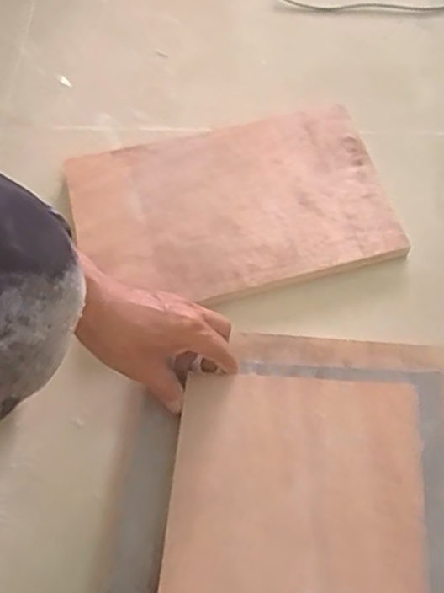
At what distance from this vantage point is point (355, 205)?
63.0 cm

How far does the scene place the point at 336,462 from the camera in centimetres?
49.9

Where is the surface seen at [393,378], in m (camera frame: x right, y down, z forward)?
(0.158, 0.075, 0.535)

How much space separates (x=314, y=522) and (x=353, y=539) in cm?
3.3

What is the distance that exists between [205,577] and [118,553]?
3.11 inches

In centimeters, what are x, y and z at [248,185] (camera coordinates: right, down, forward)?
(3.0, -12.2, 64.4)

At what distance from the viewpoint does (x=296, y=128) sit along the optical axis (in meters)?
0.675

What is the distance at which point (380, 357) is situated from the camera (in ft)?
1.825

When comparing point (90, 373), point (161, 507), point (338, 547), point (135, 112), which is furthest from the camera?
point (135, 112)

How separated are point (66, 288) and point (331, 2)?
673 mm

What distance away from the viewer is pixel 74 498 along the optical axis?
0.538 metres

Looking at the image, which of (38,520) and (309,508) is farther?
(38,520)

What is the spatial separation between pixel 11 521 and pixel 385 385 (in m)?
0.337

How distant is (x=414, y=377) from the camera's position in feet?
1.777

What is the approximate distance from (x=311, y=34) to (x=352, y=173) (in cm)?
25.7

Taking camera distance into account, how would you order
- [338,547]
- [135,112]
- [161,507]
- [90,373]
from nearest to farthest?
1. [338,547]
2. [161,507]
3. [90,373]
4. [135,112]

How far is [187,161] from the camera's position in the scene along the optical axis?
659 mm

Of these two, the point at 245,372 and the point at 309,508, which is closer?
the point at 309,508

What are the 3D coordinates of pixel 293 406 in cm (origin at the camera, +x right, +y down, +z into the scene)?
(6.3, 9.4, 51.9)

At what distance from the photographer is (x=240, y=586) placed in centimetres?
47.4

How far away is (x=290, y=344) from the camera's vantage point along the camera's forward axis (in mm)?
561

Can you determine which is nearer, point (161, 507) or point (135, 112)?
point (161, 507)

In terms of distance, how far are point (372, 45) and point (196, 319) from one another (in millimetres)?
502
